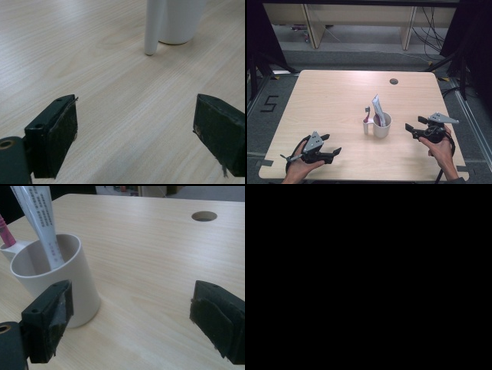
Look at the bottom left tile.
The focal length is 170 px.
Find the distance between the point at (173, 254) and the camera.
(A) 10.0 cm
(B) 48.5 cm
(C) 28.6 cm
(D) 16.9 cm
C
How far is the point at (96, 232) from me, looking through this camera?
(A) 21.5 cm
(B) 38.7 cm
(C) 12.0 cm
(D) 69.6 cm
B
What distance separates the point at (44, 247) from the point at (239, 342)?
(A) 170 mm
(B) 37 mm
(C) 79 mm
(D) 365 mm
A
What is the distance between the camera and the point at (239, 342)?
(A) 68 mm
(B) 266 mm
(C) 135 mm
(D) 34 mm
A
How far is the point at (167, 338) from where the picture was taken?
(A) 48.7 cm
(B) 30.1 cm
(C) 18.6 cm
C
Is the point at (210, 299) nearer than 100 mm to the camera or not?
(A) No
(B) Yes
B
